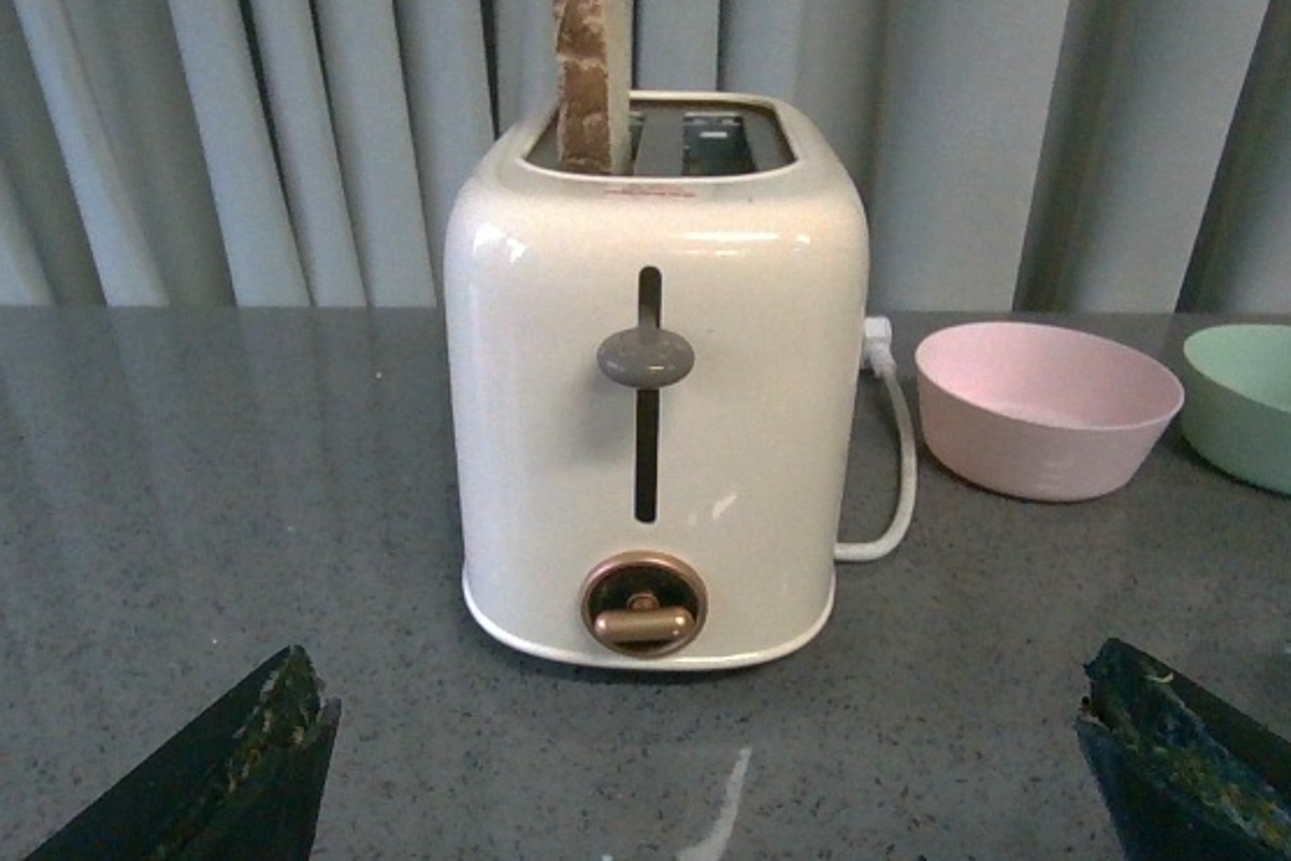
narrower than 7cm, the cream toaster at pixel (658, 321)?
No.
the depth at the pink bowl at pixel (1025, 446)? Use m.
0.392
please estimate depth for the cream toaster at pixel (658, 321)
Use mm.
244
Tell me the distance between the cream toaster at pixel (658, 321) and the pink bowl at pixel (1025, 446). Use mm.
224
